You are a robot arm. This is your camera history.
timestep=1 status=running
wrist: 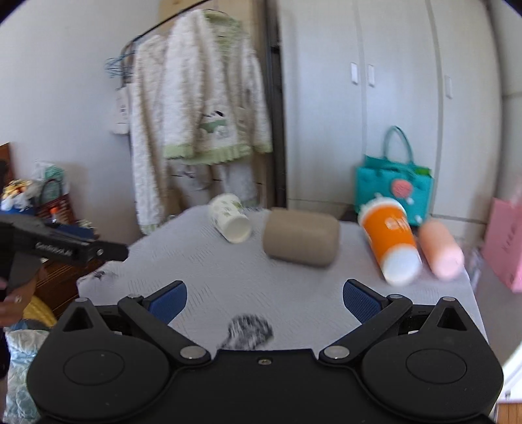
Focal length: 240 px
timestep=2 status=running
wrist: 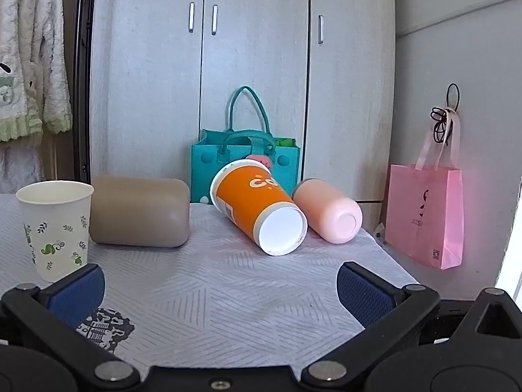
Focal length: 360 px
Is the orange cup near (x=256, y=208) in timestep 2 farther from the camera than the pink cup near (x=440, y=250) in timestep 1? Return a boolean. True
